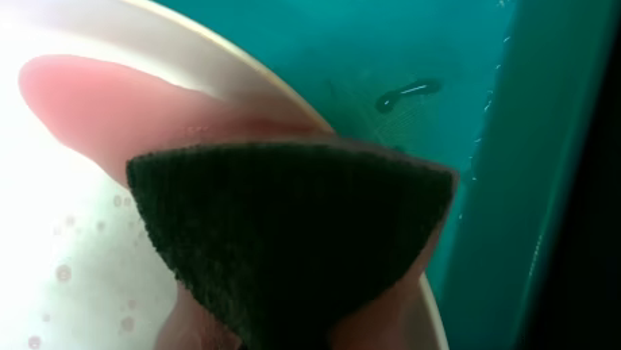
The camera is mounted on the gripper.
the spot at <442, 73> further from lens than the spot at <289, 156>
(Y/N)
Y
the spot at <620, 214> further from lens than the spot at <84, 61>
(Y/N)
N
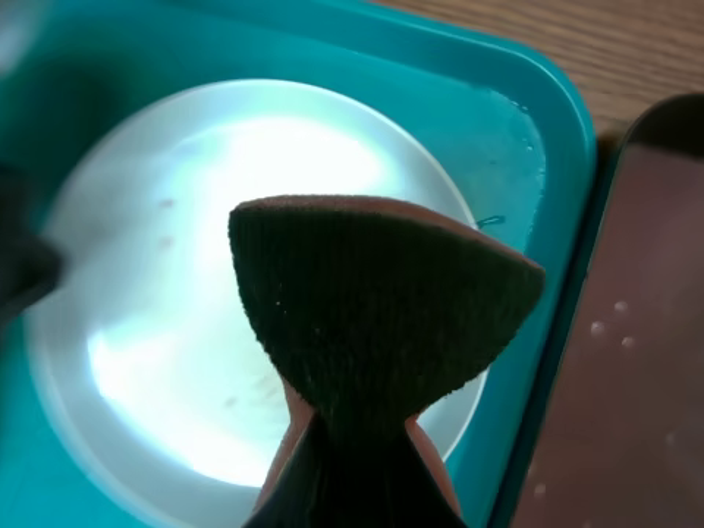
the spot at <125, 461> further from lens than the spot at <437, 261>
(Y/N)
Y
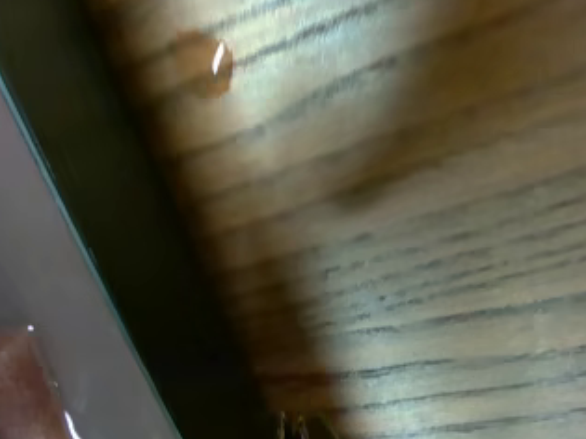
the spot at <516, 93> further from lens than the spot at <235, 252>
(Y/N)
N
